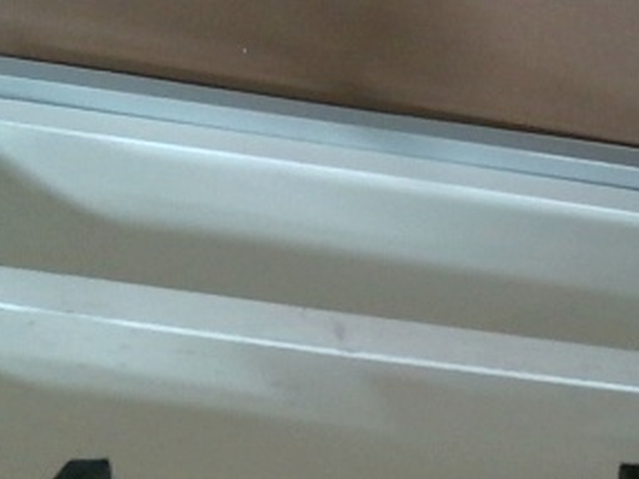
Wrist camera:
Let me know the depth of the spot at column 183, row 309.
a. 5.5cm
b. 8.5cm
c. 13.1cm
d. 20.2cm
d
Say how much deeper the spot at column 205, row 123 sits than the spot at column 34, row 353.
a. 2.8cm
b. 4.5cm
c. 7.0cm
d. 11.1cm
b
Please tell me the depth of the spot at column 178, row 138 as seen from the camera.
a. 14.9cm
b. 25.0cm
b
